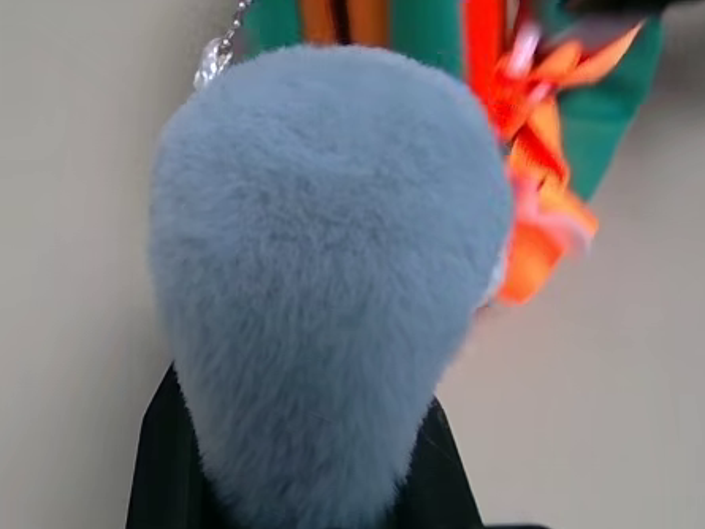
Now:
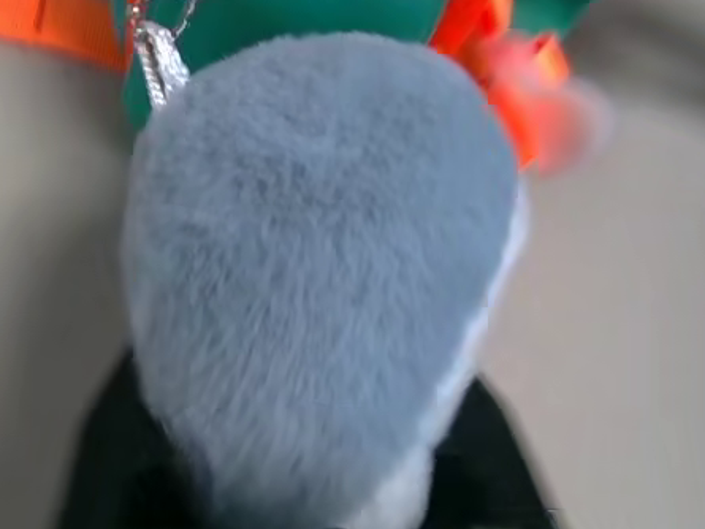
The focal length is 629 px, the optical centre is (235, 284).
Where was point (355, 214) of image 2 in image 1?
moved
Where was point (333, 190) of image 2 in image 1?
moved
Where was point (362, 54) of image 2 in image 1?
moved
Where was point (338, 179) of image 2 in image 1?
moved
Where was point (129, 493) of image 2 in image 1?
on the gripper
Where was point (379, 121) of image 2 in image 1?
moved
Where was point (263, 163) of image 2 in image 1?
moved
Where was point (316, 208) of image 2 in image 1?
moved
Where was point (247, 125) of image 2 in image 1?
moved
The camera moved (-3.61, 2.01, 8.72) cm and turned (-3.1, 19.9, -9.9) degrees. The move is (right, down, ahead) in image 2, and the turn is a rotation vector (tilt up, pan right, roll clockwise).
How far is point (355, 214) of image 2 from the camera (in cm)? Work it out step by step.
Match in image 1: it moved, so can't triangulate
Depth by eye ≈ 7.6 cm
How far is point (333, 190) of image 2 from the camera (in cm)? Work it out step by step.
Match in image 1: it moved, so can't triangulate
Depth by eye ≈ 7.7 cm
